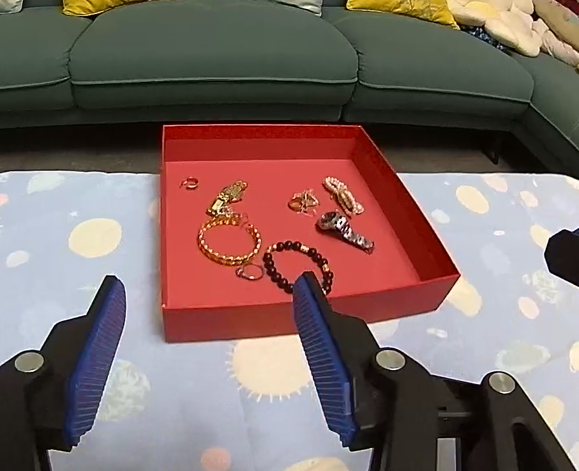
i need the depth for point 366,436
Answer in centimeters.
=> 7.0 centimeters
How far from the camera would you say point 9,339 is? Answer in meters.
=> 0.243 meters
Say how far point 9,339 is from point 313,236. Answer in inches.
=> 11.4 inches
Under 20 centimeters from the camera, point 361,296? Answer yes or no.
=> No
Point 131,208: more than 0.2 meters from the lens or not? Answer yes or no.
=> Yes
